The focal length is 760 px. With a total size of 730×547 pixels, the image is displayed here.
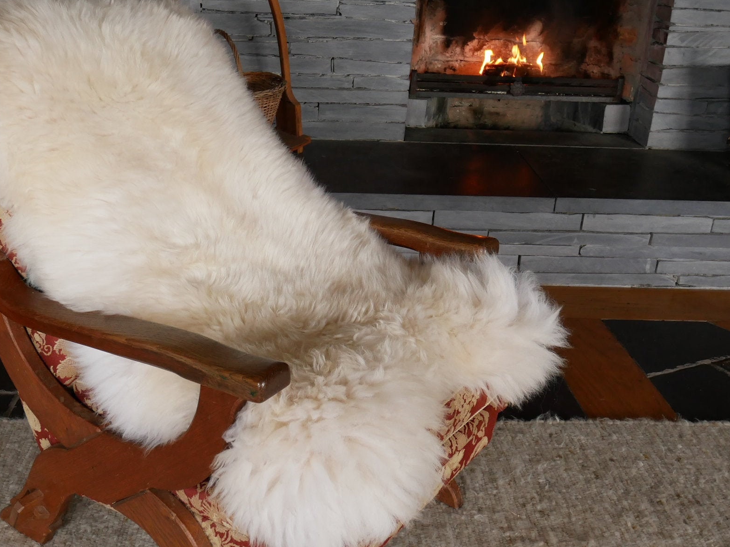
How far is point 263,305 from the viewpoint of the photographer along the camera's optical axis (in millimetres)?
1237

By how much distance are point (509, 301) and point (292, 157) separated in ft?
1.81

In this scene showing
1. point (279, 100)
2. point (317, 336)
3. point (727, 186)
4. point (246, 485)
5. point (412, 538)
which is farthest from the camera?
point (727, 186)

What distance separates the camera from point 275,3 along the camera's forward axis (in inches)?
84.9

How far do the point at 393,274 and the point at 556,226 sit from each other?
1.19 metres

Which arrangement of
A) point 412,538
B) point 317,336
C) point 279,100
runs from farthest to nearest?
point 279,100 > point 412,538 > point 317,336

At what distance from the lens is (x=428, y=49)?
294 cm

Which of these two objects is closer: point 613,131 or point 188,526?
point 188,526

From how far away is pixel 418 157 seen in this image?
269 cm

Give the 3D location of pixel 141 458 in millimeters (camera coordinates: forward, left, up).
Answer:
(1074, 320, -266)

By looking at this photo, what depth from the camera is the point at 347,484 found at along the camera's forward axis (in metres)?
0.93

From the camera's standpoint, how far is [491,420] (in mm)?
1291

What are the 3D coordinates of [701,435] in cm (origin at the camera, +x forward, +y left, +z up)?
(180, -77, -38)

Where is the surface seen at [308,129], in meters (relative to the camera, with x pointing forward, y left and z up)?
(2.75, 0.21, 0.52)

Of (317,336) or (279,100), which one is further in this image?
(279,100)

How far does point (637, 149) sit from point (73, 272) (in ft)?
7.72

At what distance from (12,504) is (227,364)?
76cm

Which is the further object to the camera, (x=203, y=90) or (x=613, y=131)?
(x=613, y=131)

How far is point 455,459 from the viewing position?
119 cm

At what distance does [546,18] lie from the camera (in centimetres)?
297

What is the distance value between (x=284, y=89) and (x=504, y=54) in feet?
3.81

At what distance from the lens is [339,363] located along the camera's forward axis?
1.04m

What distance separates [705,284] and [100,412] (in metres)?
2.13
